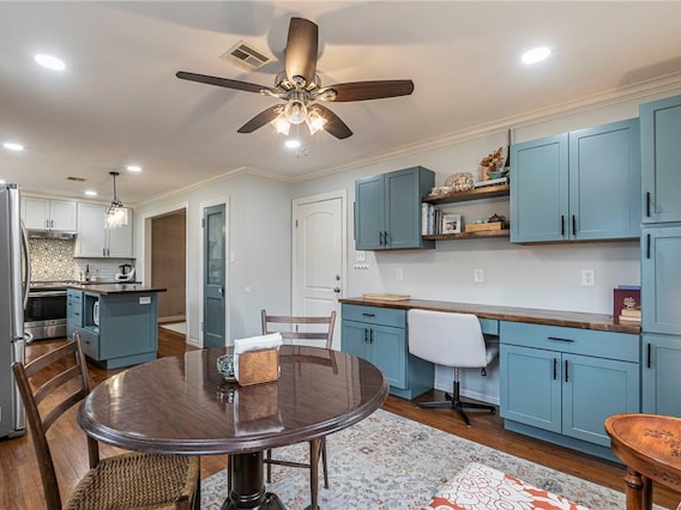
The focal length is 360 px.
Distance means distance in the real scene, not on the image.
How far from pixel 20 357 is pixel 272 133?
2.68 meters

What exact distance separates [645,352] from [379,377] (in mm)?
1746

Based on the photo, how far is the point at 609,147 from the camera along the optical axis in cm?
247

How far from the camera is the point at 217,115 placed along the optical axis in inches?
115

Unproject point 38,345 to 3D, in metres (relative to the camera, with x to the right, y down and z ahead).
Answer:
(-4.60, 1.38, 5.30)

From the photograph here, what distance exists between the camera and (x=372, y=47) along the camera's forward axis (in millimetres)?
2057

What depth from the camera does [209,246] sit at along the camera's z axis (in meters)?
5.04

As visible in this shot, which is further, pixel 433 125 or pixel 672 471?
pixel 433 125

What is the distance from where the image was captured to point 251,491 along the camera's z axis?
1.40m

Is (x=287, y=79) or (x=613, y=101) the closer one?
(x=287, y=79)

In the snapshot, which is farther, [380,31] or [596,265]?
[596,265]

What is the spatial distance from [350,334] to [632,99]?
287 cm

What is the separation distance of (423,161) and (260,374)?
9.71 ft

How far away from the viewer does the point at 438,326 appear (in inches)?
111

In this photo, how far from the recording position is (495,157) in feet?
10.3

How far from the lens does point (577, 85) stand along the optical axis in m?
2.57

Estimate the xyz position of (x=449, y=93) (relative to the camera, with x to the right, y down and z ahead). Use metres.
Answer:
(0.77, -1.16, 2.65)

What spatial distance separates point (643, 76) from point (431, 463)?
9.33 feet

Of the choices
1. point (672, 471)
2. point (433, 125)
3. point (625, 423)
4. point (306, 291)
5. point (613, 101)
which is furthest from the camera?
point (306, 291)

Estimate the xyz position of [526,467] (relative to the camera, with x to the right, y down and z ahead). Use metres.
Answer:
(1.12, 1.28, 2.24)

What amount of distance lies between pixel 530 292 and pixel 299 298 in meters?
2.83

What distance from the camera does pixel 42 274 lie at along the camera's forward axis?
6144mm

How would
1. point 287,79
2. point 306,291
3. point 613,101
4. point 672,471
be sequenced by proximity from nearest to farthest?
point 672,471 → point 287,79 → point 613,101 → point 306,291
